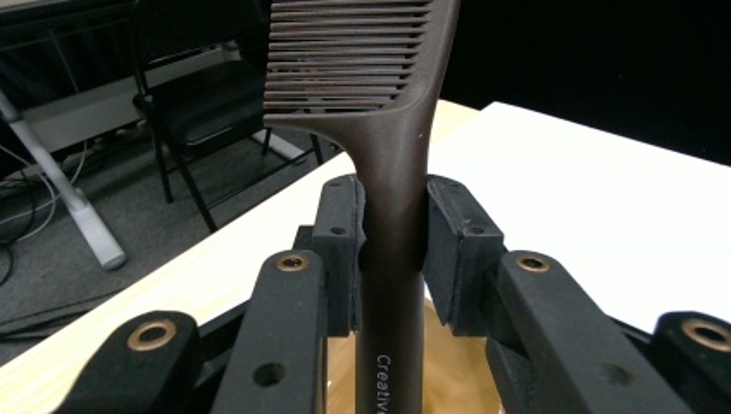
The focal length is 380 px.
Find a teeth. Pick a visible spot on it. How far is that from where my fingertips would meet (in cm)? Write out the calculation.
Where the fingertips would meet: pixel (399, 213), depth ≈ 11.2 cm
Teeth: pixel (343, 42), depth ≈ 9.8 cm
Forward = object depth - fingertip depth = 9.8 - 11.2 = -1.4 cm
Right of the fingertips ≈ -1.6 cm
Down from the fingertips ≈ -4.5 cm
Distance = sqrt(forward^2 + right^2 + down^2) = sqrt((-1.4)^2 + (-1.6)^2 + (-4.5)^2) = 5.0 cm
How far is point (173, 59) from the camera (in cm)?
134.1
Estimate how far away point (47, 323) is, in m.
1.036
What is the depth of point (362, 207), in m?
0.095
